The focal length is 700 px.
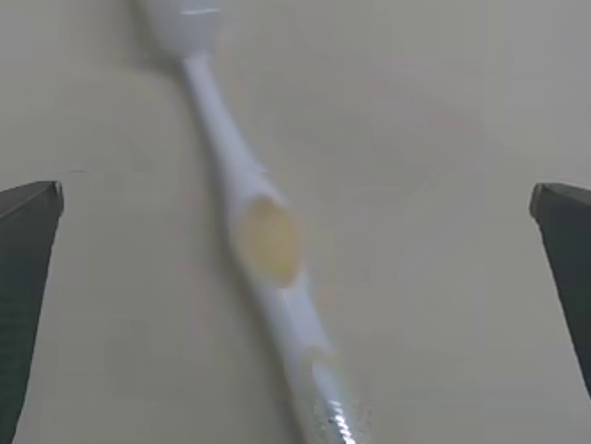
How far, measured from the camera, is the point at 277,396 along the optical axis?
14.6 cm

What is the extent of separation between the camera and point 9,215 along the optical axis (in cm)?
8.0

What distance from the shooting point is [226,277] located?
153 millimetres

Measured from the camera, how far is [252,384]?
146 millimetres

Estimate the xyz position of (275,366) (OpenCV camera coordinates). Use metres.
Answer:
(-0.004, 0.030, 0.148)

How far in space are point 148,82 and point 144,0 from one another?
0.024 meters

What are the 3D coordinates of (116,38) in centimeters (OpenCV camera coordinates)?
(-4.4, -4.5, 16.8)

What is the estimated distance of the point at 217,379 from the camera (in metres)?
0.145

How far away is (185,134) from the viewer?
0.533 feet

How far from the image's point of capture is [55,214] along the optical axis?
0.098 meters

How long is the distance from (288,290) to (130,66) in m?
0.066

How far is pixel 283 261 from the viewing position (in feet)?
0.505

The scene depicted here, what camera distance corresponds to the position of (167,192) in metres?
0.157

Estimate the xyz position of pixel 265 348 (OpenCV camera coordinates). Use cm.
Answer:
(-0.6, 2.6, 14.9)
